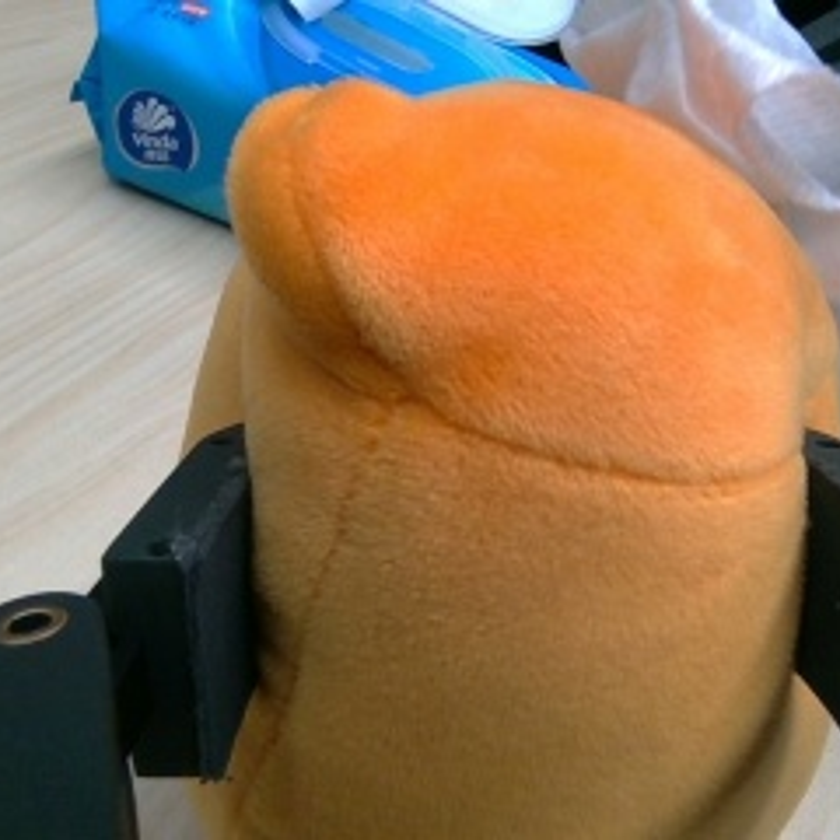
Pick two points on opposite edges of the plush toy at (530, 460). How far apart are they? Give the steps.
Real size ≈ 5.3 cm
Edge pixels: (250, 460), (799, 460)
Apparent size = 799 - 250 = 549 px
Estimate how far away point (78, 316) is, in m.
0.242
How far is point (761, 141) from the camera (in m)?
0.091
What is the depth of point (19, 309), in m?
0.238
